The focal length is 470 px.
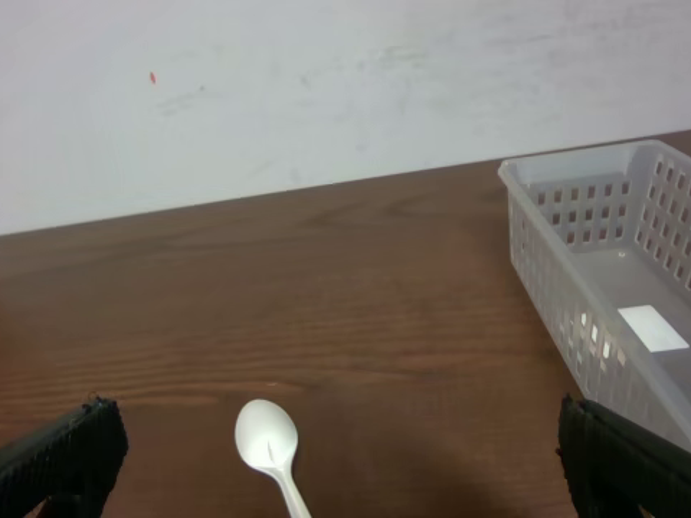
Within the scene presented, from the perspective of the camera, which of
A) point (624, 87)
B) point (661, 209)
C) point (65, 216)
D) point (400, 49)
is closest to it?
point (661, 209)

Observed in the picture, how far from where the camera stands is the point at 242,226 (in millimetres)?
547

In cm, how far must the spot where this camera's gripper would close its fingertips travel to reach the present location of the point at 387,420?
21.0

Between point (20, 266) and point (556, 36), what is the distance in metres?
0.671

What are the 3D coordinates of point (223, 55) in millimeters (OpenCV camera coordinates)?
(-135, -225, 513)

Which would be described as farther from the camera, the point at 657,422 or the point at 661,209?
the point at 661,209

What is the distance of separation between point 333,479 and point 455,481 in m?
0.067

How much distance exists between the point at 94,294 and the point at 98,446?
433 millimetres

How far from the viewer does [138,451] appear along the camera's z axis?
0.973 feet

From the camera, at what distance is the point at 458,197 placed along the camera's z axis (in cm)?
53.1

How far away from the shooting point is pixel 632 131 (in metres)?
0.589

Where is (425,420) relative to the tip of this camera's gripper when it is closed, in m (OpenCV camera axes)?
(0.052, 0.066, 0.193)

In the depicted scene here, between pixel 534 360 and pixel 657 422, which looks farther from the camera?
pixel 534 360

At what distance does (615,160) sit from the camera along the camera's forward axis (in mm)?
365

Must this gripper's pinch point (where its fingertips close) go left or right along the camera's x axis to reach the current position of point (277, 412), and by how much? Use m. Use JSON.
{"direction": "left", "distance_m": 0.042}

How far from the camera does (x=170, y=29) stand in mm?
496

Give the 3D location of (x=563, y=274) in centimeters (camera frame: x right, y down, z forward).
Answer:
(12.5, 0.9, 27.1)

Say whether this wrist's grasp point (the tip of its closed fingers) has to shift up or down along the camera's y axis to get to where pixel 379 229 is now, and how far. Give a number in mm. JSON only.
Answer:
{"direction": "up", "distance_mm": 65}

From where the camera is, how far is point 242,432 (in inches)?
11.69

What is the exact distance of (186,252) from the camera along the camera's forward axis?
0.515 metres

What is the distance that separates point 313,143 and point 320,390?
1.137 ft

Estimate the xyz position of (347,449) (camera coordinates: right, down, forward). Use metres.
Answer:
(0.001, 0.113, 0.278)

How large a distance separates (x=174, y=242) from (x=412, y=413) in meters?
0.363

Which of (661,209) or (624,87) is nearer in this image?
(661,209)

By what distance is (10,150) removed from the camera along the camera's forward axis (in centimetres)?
56.4

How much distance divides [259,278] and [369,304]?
0.118 meters

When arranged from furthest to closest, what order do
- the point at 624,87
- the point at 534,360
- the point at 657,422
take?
the point at 624,87, the point at 534,360, the point at 657,422
